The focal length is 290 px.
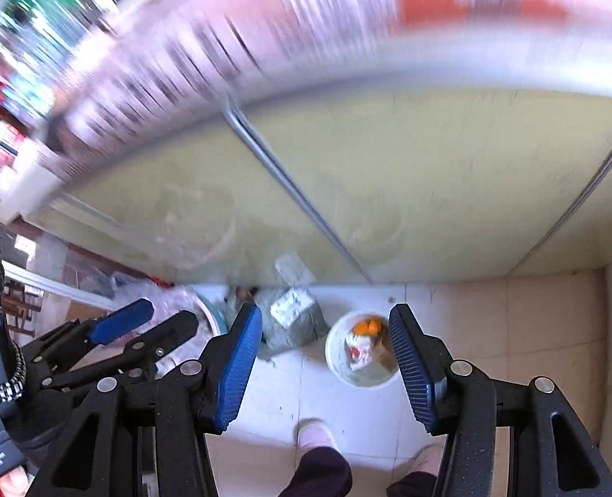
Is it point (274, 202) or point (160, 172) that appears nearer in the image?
point (160, 172)

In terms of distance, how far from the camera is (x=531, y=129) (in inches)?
5.30

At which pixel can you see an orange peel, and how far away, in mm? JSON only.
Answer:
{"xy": [366, 325], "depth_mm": 623}

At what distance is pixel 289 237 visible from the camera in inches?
15.77

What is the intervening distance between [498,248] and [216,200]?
396 mm

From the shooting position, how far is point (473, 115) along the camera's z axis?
13.9 centimetres

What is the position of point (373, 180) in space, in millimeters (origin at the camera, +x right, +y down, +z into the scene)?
(54, -55, 228)

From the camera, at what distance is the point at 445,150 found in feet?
0.578

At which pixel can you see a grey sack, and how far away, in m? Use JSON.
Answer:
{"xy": [294, 322], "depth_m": 0.754}

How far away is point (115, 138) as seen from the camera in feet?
0.529

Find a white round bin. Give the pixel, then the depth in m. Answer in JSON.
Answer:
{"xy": [362, 349], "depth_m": 0.640}

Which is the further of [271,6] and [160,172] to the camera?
[160,172]

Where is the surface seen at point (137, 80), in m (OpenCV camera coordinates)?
(-0.087, -0.083, 0.112)

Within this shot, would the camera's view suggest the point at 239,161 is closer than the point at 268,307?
Yes

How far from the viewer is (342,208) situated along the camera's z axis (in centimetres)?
28.8

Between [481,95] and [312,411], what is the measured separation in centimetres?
80.9

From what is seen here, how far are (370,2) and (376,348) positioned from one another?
26.34 inches

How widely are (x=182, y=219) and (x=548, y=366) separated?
2.765 feet

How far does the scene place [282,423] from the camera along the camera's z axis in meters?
0.744

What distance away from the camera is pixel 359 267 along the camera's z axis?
54.3 cm
